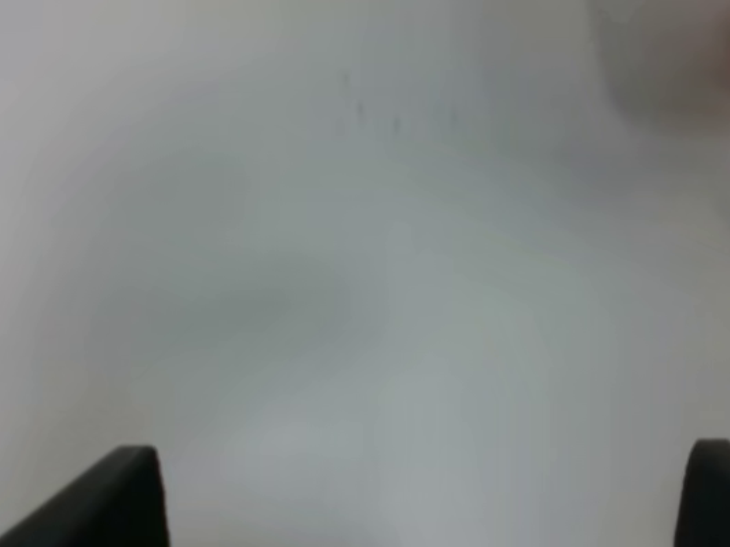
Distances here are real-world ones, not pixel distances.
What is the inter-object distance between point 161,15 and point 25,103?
0.092m

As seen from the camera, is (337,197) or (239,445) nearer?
(239,445)

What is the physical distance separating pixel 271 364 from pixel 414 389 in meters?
0.068

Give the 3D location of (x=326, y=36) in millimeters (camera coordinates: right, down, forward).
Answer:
(-22, -136, 488)

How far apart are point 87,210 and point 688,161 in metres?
0.314

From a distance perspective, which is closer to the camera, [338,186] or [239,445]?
[239,445]

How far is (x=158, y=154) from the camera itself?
0.449 meters

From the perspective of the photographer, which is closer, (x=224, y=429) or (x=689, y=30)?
(x=224, y=429)

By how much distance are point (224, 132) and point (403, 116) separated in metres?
0.097

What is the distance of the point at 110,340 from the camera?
0.396 meters

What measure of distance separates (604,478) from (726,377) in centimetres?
8.0

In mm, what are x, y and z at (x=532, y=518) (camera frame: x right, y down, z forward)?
(72, 105, 352)

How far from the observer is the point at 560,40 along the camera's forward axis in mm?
485

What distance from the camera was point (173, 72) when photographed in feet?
1.559

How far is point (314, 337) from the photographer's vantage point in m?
0.396

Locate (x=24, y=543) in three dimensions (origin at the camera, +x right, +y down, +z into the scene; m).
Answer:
(-0.037, 0.029, 0.092)

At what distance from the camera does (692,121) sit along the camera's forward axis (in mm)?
455

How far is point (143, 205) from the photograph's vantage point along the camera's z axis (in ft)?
1.422

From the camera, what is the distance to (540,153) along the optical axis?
44.7 centimetres

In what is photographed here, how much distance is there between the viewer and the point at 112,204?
43.4 cm

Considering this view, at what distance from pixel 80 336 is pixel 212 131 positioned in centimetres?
13.1
